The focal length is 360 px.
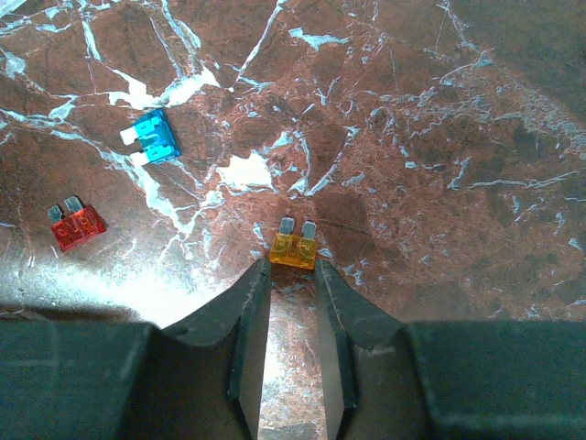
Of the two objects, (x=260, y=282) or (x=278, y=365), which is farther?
(x=278, y=365)

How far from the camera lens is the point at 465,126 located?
0.141 meters

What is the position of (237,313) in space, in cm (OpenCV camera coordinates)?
(-1.4, 2.2, 8.7)

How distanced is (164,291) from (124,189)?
46 mm

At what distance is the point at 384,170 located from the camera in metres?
0.144

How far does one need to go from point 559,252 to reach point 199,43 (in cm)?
17.0

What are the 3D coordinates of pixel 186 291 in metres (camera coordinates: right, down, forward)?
(-0.047, 0.029, 0.154)

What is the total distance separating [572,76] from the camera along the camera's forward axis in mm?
137

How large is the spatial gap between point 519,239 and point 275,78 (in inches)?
4.74

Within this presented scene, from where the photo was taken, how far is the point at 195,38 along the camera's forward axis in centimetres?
13.4

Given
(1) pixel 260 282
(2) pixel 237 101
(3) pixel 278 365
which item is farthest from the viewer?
(3) pixel 278 365

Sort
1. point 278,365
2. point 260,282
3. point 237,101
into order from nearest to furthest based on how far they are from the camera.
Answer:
point 260,282 < point 237,101 < point 278,365

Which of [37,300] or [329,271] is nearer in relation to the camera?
[329,271]

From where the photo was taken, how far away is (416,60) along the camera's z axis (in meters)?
0.136

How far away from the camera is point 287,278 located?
0.153m

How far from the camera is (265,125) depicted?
5.52 inches

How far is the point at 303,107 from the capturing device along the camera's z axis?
0.139 meters

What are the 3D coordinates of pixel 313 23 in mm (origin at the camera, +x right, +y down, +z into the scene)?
(7, -74, 133)

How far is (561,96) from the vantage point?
13.9 cm

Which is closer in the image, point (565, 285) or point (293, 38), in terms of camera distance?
point (293, 38)

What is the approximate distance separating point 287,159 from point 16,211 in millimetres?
113

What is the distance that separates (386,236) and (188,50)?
0.349 ft

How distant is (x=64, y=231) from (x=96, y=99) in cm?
5.5
